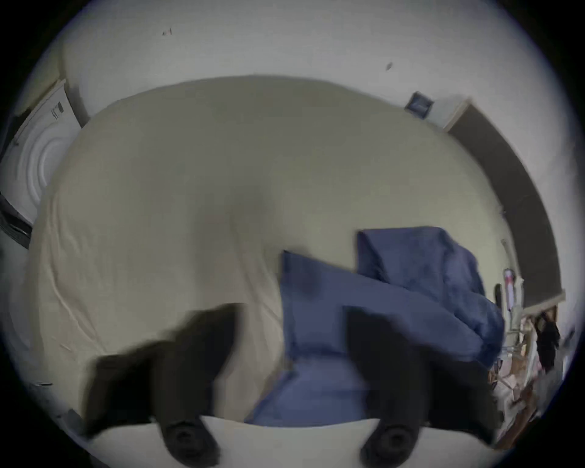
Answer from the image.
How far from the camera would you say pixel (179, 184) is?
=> Roughly 20.9 cm.
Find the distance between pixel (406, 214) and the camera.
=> Looks like 25.6 cm.
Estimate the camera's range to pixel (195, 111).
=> About 29.4 cm from the camera.
